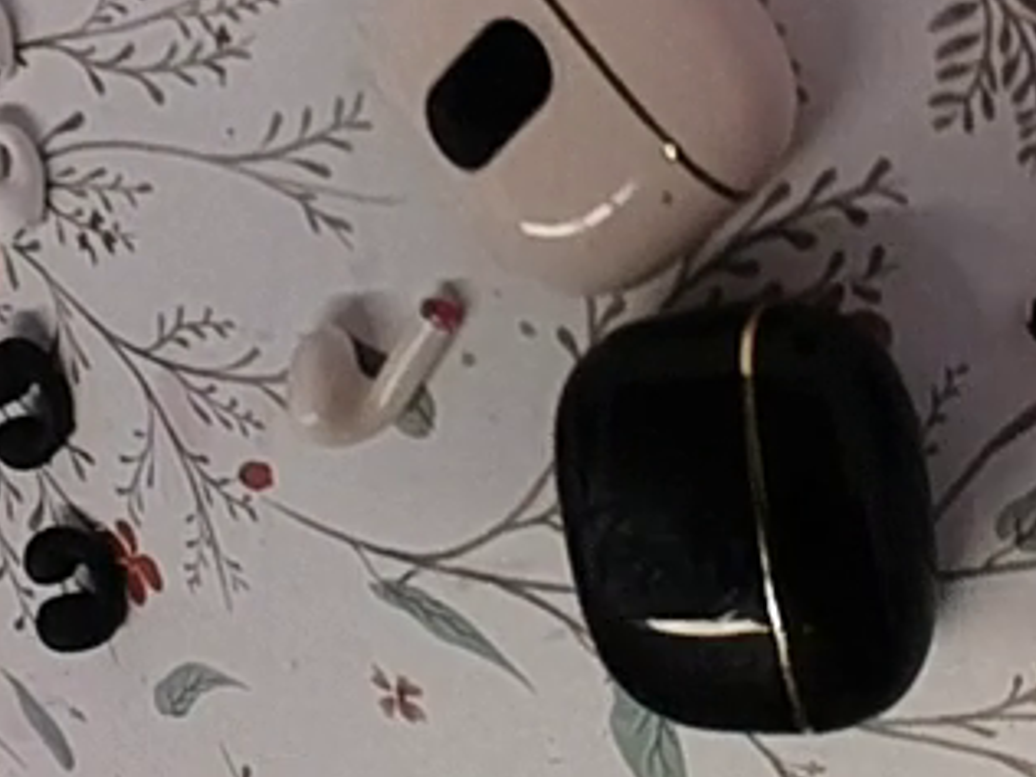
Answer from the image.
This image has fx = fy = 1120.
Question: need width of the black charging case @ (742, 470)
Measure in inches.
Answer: It's about 1.7 inches across.

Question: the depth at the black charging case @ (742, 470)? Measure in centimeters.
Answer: Roughly 11.9 centimeters.

